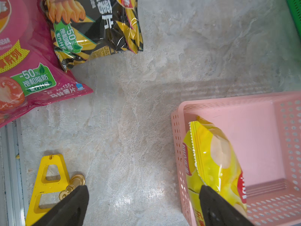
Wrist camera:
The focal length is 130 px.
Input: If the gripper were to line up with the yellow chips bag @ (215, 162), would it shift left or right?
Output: right
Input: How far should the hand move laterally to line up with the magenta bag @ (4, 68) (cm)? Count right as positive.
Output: -22.4
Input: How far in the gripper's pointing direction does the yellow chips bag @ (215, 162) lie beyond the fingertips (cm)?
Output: 4.6
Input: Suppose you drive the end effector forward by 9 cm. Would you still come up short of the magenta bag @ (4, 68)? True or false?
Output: true
